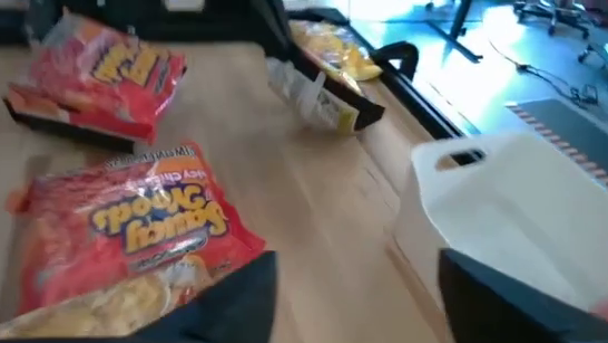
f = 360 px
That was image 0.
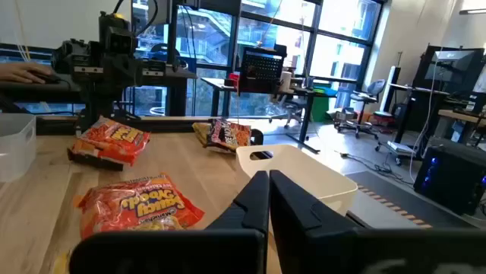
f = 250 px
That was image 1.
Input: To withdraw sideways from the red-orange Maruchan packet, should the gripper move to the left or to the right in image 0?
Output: Right
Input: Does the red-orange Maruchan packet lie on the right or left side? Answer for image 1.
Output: Left
